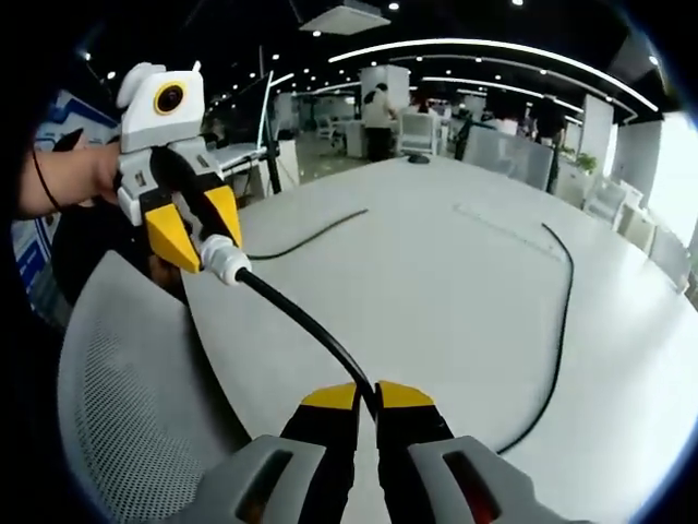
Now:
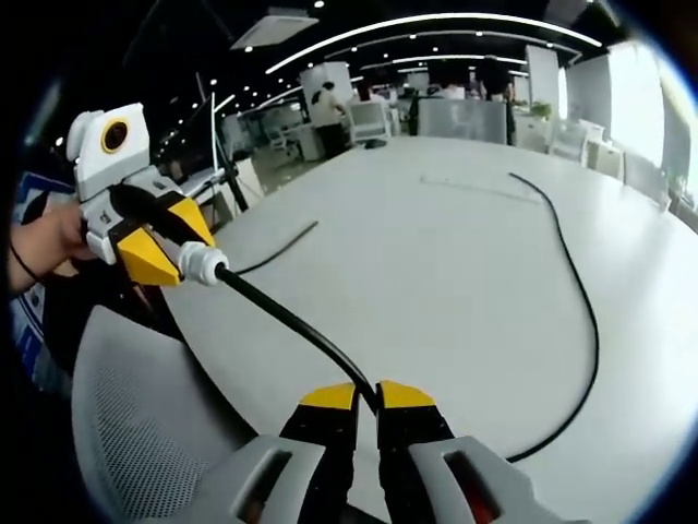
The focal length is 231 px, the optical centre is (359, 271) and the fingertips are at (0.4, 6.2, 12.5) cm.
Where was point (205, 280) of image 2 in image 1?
[224, 280]
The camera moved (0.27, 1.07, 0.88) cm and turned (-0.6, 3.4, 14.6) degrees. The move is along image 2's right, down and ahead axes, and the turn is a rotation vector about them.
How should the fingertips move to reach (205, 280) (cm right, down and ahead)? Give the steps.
Same point in image 1: (224, 280)
Lens distortion: too large to triangulate
Depth by eye ≈ 9.4 cm
Right of the camera ≈ -7.5 cm
Down from the camera ≈ 0.4 cm
Offset = (right, down, depth) − fingertips = (-7.5, 0.4, 9.4) − (0.4, 6.2, 12.5) = (-7.9, -5.8, -3.1) cm
Between the fingers? no
